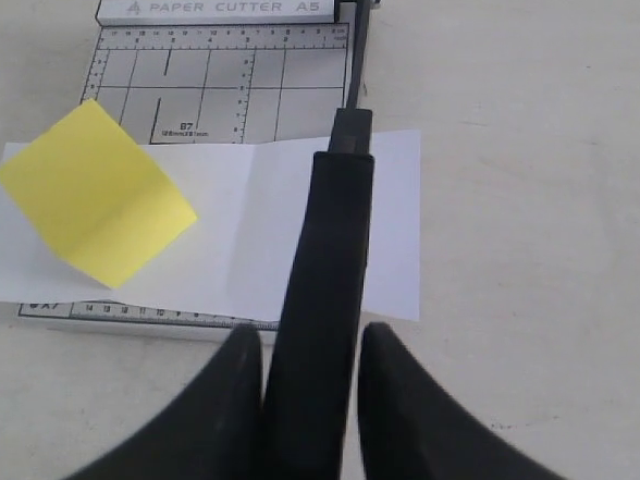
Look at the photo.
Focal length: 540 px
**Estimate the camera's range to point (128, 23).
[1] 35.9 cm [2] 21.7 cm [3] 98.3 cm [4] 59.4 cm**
1

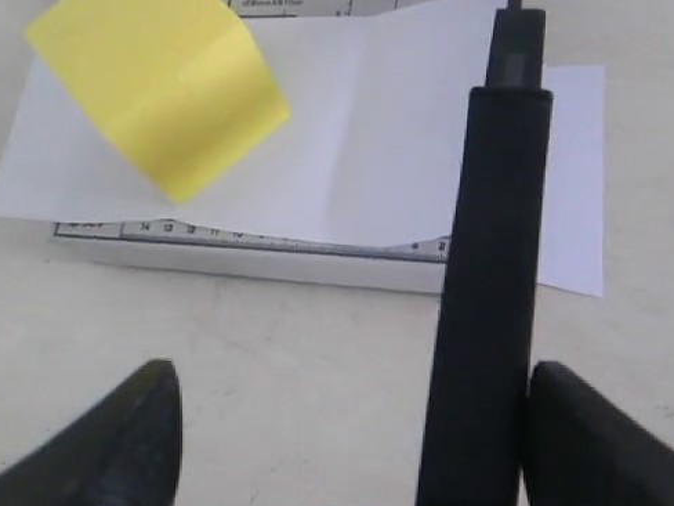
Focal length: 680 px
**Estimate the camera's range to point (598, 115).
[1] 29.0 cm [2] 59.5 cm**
1

